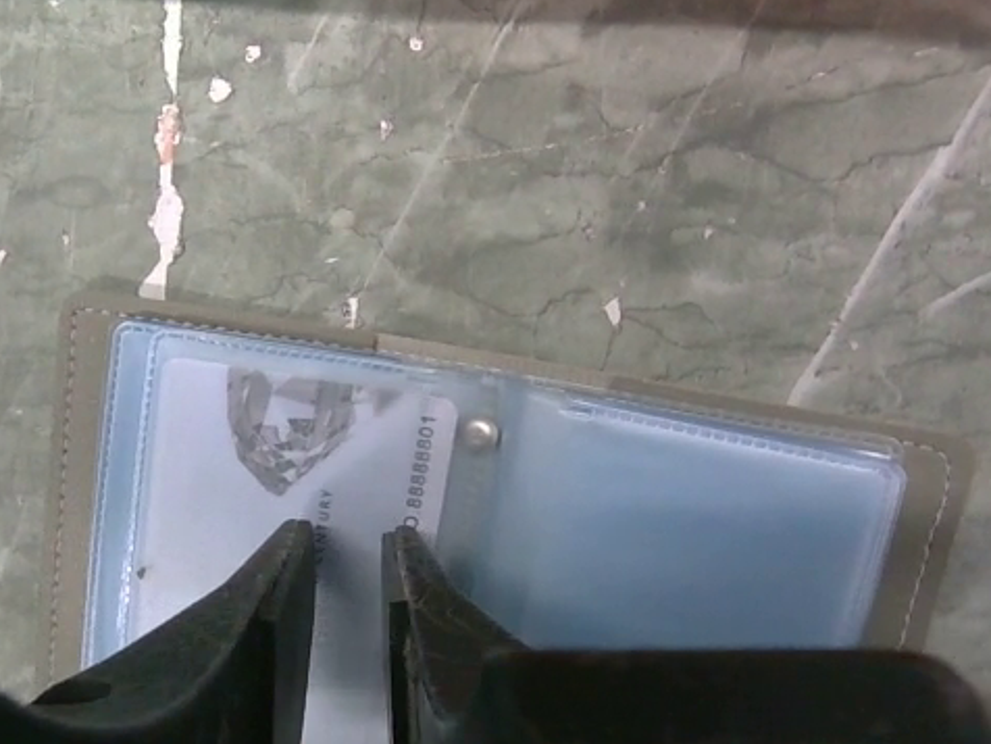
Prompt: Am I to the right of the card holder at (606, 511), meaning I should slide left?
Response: No.

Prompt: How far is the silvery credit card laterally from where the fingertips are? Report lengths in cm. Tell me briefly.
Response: Best guess: 2.1 cm to the left.

